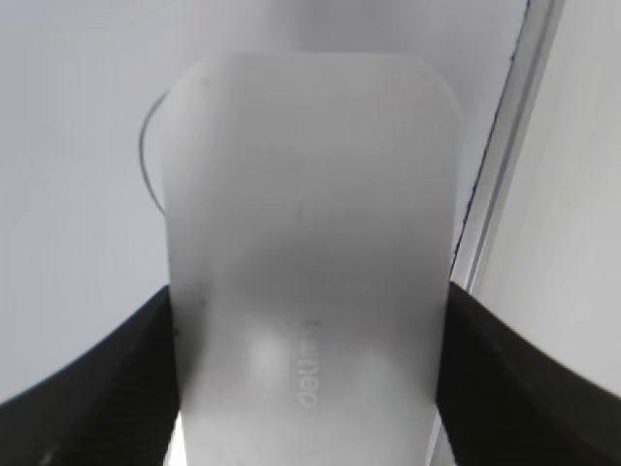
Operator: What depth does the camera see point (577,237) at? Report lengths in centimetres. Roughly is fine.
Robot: 26 centimeters
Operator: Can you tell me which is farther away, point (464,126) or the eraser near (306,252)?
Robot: point (464,126)
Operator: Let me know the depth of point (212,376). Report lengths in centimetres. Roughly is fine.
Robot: 11 centimeters
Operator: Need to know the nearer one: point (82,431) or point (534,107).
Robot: point (82,431)
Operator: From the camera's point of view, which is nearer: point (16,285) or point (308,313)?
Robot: point (308,313)
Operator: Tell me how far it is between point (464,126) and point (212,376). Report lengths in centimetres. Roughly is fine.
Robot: 19 centimeters
